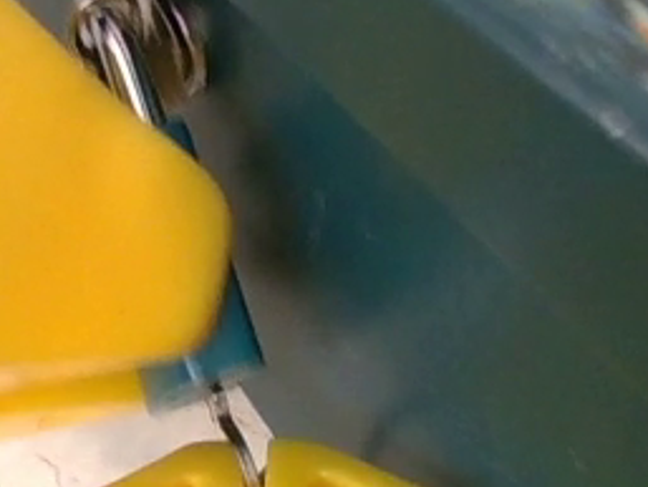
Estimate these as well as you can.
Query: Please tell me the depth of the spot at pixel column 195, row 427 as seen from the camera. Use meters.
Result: Around 0.185 m.
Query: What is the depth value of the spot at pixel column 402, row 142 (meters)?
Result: About 0.069 m from the camera.
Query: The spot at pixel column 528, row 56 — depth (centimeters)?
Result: Roughly 5.6 cm from the viewpoint.
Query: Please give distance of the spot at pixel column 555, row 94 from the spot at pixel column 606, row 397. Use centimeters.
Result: Around 2.2 cm.
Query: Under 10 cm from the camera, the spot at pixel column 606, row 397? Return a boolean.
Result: true
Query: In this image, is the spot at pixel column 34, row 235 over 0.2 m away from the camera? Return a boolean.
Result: false
